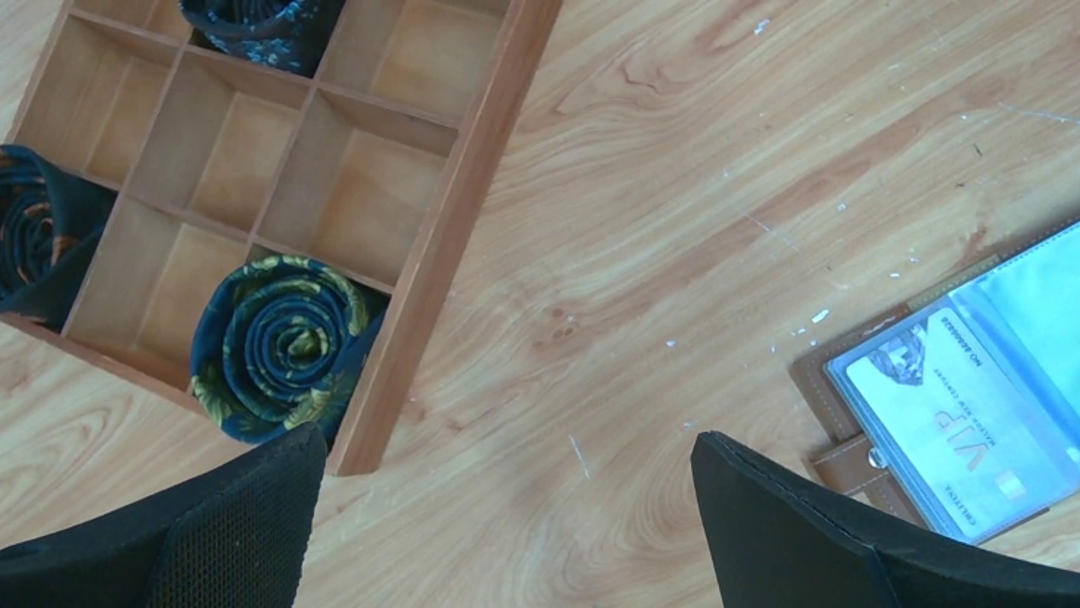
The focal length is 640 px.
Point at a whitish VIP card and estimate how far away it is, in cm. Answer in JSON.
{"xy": [942, 400], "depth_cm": 27.1}
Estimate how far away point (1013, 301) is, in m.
0.270
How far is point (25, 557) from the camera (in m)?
0.073
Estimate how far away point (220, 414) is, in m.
0.288
